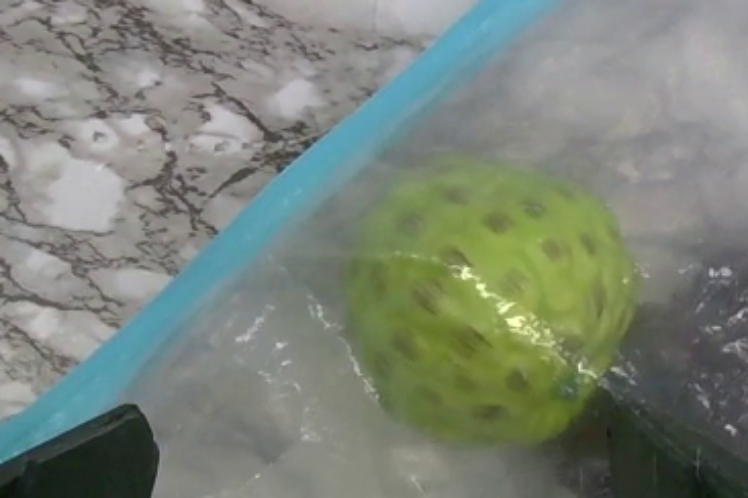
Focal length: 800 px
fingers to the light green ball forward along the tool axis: 37 mm
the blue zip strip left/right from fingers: left: 67 mm
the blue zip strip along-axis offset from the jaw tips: 27 mm
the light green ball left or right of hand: right
